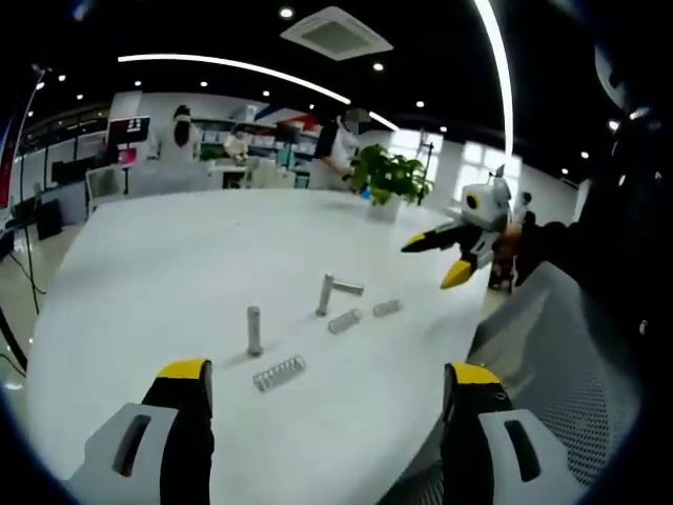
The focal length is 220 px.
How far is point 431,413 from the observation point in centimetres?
16.8

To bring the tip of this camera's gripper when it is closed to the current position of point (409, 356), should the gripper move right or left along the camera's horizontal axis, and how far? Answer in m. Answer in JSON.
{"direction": "right", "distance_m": 0.088}

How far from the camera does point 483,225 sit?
292 millimetres

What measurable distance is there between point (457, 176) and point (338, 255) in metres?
4.593

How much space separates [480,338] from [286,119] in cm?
558.6

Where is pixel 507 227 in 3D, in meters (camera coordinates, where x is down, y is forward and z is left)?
(-0.055, 0.288, -0.288)

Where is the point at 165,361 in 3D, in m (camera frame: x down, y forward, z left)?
(0.101, 0.158, 0.169)

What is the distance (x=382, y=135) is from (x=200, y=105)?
14.213 feet

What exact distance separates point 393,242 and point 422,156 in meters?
4.281

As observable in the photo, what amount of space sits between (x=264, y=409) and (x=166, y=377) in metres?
0.113

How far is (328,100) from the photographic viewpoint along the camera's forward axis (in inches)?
178.78

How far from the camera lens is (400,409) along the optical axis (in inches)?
6.80

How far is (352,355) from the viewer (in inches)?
9.24

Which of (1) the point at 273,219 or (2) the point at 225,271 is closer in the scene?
(2) the point at 225,271

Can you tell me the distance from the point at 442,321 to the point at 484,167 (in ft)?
15.287

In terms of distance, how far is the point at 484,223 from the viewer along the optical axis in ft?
0.941

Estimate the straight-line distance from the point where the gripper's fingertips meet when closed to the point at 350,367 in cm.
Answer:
11.7

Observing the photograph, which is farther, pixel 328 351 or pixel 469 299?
pixel 469 299

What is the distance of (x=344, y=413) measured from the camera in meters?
0.164

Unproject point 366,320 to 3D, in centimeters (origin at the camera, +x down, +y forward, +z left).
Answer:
(8.3, 30.0, -4.4)

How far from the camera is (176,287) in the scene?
26.6 centimetres

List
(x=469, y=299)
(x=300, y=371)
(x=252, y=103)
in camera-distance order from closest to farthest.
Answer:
(x=300, y=371)
(x=469, y=299)
(x=252, y=103)

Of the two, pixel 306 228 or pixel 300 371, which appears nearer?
pixel 300 371

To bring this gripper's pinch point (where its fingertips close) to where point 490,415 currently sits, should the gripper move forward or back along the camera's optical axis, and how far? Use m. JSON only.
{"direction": "back", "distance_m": 0.062}

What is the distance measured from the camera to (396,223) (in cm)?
98.1

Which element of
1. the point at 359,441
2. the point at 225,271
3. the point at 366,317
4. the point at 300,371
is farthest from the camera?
the point at 225,271

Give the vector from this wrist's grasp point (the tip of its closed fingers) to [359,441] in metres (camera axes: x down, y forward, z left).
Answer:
(0.090, 0.023, -0.017)
